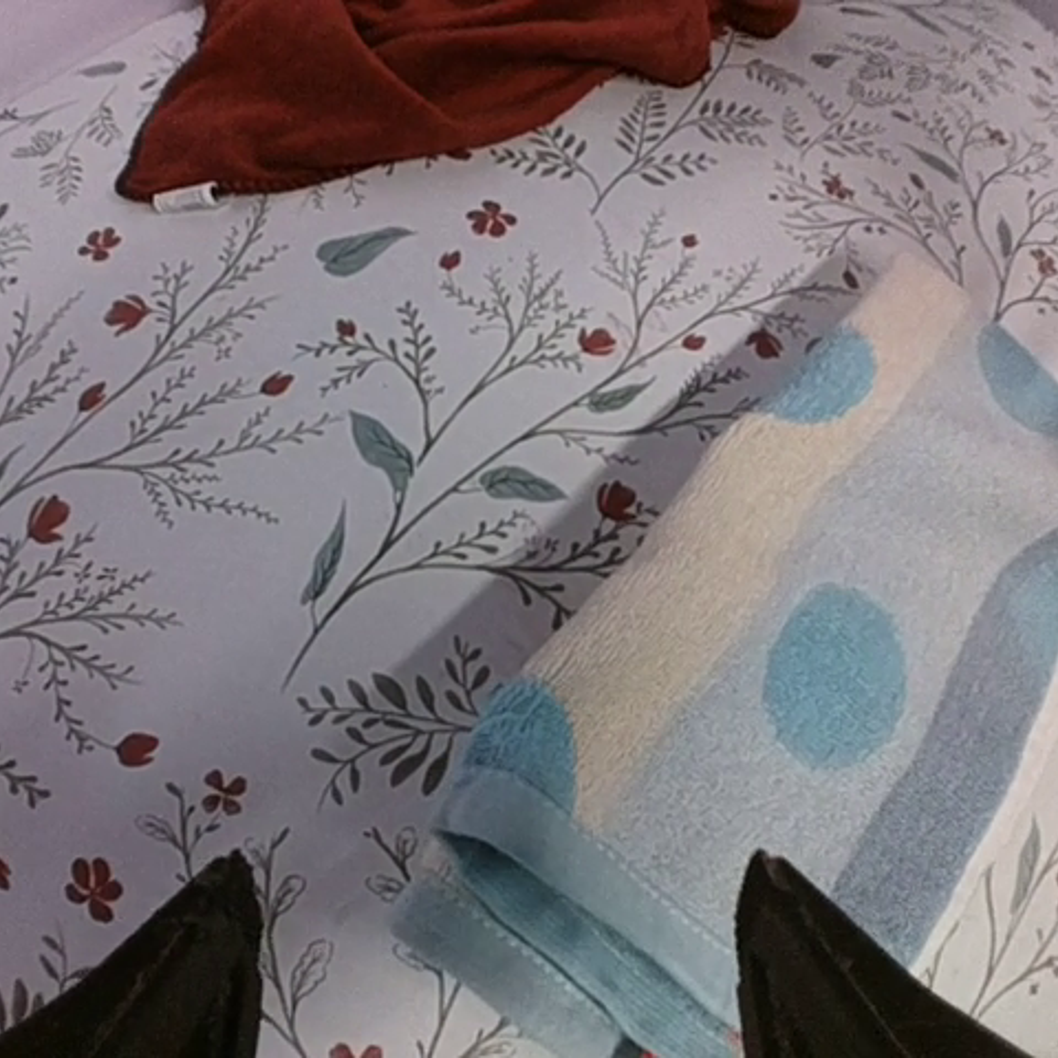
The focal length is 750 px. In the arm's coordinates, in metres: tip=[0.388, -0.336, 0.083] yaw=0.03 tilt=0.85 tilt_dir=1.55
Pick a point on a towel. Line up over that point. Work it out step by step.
Towel: pixel (834, 684)
Going straight down, the gripper lands at: (485, 875)
Gap right in the picture ≈ 0.084 m
Gap up in the picture ≈ 0.039 m
Picture right, in the arm's axes = (cos(yaw), sin(yaw)) = (cos(0.03), sin(0.03)) = (1.000, 0.030)
Picture up, in the arm's axes = (-sin(yaw), cos(yaw)) = (-0.030, 1.000)
Move = gap right · picture right + gap up · picture up = 0.084 · (1.000, 0.030) + 0.039 · (-0.030, 1.000) = (0.083, 0.042) m
Goal = tip + move = (0.388, -0.336) + (0.083, 0.042) = (0.471, -0.294) m
Distance to move = √(0.083² + 0.042²) = 0.093 m
Lined up to begin with (within 0.02 m)? 0.093 ≥ 0.02, so no
